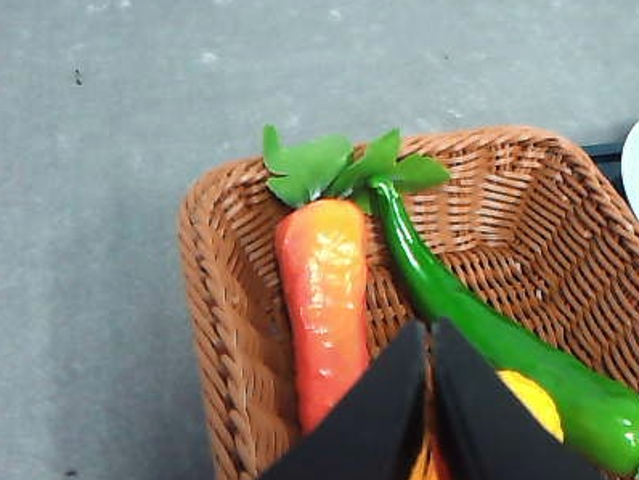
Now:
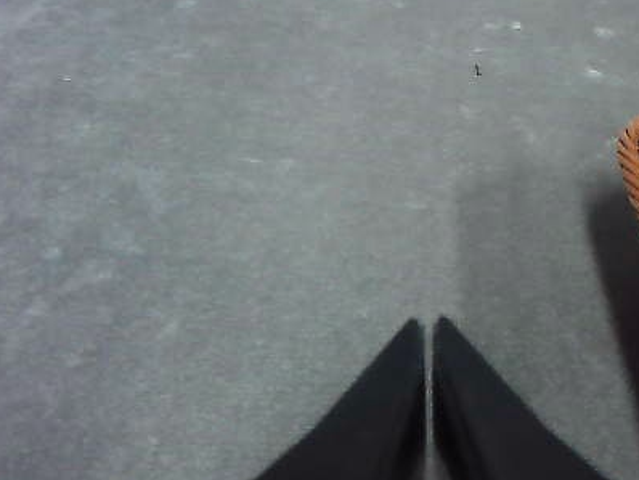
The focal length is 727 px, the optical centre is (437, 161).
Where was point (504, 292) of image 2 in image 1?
[102, 368]
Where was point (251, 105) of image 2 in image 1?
out of view
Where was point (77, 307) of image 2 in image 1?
out of view
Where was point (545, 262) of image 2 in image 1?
[145, 319]
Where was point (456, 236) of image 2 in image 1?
[50, 312]
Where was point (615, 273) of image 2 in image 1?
hidden
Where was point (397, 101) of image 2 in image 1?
out of view
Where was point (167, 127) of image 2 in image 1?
out of view
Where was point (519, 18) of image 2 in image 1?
out of view
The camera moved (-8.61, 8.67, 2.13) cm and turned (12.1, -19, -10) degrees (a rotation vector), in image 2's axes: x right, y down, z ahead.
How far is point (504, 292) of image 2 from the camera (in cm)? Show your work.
In image 1: (102, 368)
Lens distortion: small
Corrected for the turn = (102, 368) rotated by (-12.1, 19, 10) degrees = (307, 475)
Disparity in x = 307 - 504 = -197 px
Pixels from centre = 307 - 437 = -130 px
Depth = (focal length × move right - pixels from centre × move ahead) / disparity = (727 × (-8.61) - (-130) × 2.13) / (-197) = (-6259.47 - (-276.9)) / (-197) = -5982.57 / (-197) = 30.4 cm
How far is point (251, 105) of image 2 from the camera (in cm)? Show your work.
In image 1: out of view, so can't triangulate
Estimated depth ≈ 42.1 cm
